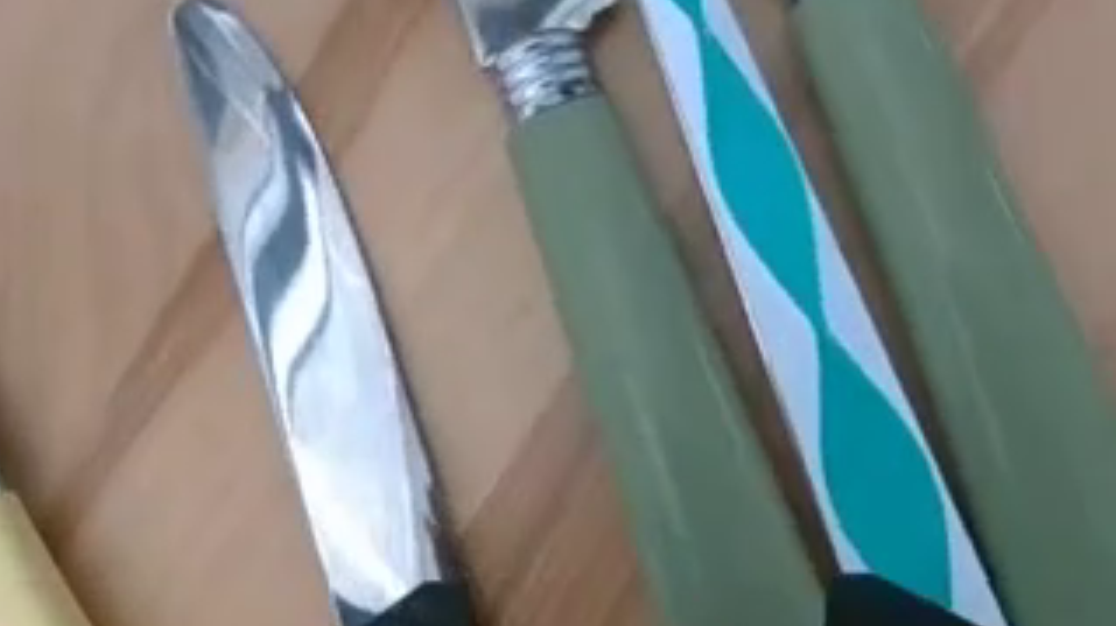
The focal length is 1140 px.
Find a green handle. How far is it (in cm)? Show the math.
Pixel: (1110, 606)
Endpoints: (943, 416), (1089, 348)
Apparent size = √((1089 - 943)² + (416 - 348)²) = 161 px
Actual size ≈ 1.6 cm
Distance from the camera = focal length × actual size / apparent size = 1140 × 1.6 / 161 = 11.3 cm
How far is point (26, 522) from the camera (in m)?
0.137
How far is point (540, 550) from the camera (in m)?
0.126
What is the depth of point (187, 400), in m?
0.135
